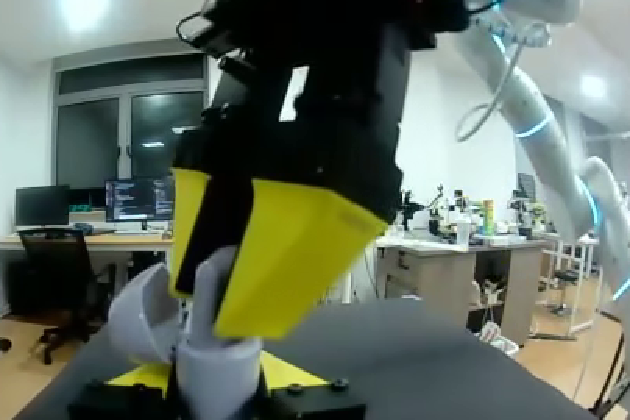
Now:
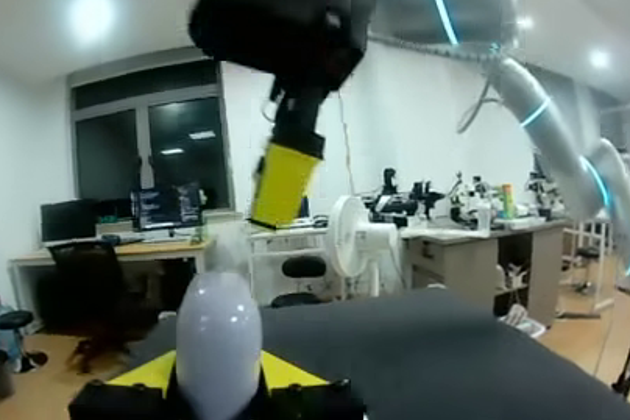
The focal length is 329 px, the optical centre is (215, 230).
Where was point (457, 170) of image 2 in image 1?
[439, 183]
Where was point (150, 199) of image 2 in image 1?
[125, 189]
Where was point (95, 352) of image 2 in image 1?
[60, 341]
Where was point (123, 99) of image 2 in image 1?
[108, 87]
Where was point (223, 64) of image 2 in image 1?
[210, 60]
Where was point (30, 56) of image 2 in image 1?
[18, 37]
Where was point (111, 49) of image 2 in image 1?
[100, 36]
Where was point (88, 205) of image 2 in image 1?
[63, 192]
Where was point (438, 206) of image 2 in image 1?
[417, 218]
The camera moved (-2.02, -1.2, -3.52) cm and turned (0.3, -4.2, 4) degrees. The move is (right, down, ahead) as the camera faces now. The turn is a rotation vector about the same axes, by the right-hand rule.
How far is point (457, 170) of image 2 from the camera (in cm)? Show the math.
In image 1: (439, 183)
Lens distortion: too large to triangulate
Depth by eye ≈ 231.6 cm
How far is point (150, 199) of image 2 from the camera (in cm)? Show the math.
In image 1: (125, 189)
Lens distortion: small
With the camera's turn undone = (125, 189) rotated by (-0.3, 4.2, -4) degrees = (148, 197)
Parallax in x = 148 − 150 = -2 px, too small to triangulate
Depth by eye ≈ 250.4 cm
